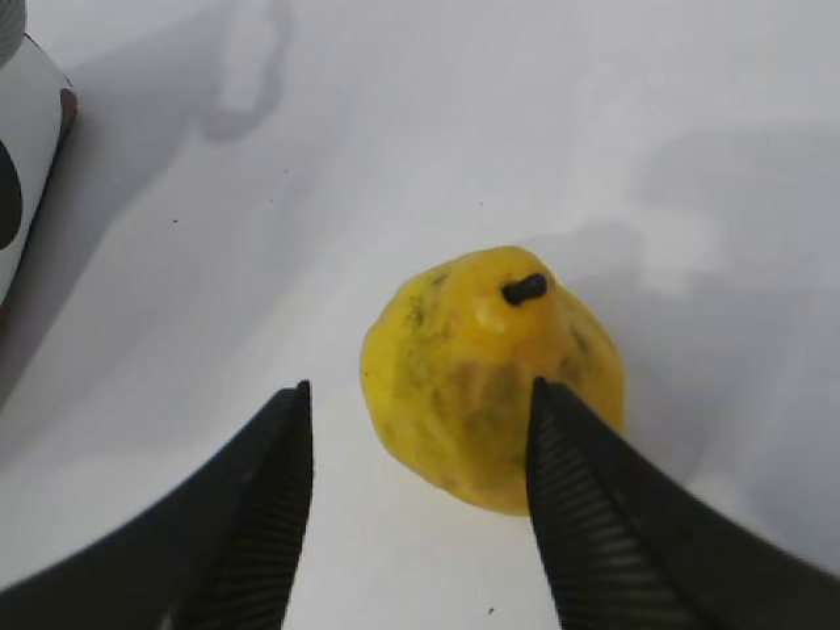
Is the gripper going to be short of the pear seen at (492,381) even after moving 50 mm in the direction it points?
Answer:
no
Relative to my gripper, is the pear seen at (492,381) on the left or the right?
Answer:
I'm going with right.
